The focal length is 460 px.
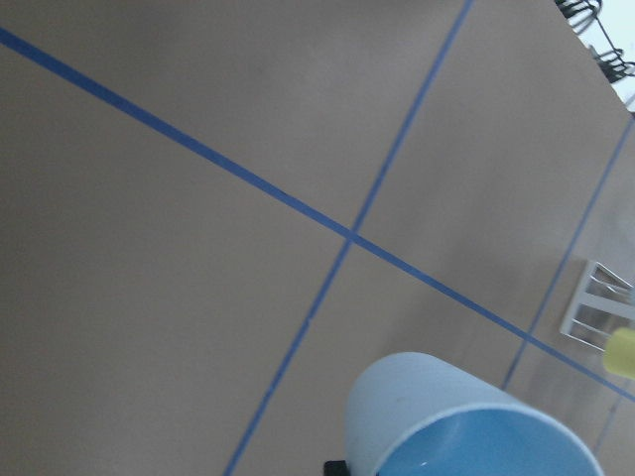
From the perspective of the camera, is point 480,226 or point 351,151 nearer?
point 351,151

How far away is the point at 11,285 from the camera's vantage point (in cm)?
34.8

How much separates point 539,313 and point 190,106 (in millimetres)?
602

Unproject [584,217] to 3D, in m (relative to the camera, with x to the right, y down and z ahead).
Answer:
(0.424, -0.037, 0.731)

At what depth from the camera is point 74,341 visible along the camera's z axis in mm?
378

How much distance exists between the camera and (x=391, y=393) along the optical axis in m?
0.162

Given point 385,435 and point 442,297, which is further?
point 442,297

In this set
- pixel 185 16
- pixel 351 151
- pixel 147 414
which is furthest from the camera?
pixel 351 151

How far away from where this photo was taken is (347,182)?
1.599 feet

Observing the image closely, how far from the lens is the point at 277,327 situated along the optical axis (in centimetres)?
47.6

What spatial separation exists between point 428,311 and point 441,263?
2.52 inches

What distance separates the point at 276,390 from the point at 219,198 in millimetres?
214

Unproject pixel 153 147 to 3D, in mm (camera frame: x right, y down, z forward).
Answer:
(-136, -77, 382)

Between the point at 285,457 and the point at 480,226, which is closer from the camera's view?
the point at 285,457

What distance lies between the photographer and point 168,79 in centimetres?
37.8

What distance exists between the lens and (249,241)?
44.1 centimetres

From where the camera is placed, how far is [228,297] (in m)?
0.441

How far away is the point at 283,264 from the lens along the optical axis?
46.5 cm

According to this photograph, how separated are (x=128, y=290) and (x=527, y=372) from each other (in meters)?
0.622

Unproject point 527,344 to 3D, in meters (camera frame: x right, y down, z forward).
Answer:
(0.325, 0.162, 0.716)

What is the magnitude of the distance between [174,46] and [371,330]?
36.2 cm

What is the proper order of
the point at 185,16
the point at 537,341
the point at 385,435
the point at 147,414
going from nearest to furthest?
the point at 385,435 < the point at 185,16 < the point at 147,414 < the point at 537,341

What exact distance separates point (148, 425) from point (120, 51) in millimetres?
325
